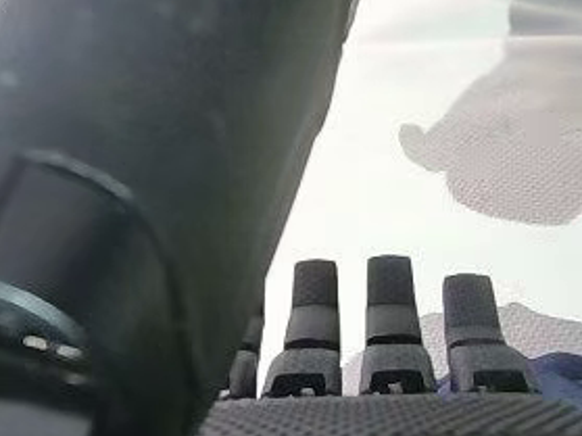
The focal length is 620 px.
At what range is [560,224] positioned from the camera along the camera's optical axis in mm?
352

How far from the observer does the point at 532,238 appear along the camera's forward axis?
1.173ft

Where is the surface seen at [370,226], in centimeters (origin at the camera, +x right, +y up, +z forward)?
(5.7, -0.6, 44.2)

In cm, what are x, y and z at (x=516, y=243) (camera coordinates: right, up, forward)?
(13.2, -1.5, 36.2)

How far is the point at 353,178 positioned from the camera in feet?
1.558

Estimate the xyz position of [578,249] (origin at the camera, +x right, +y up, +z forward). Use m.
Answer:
(0.157, -0.017, 0.338)

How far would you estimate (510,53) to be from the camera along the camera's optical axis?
1.476ft

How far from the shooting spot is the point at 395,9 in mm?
539

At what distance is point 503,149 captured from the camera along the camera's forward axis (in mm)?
403

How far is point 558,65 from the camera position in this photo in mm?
423

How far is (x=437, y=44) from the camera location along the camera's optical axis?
0.491 m

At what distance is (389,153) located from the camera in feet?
1.528
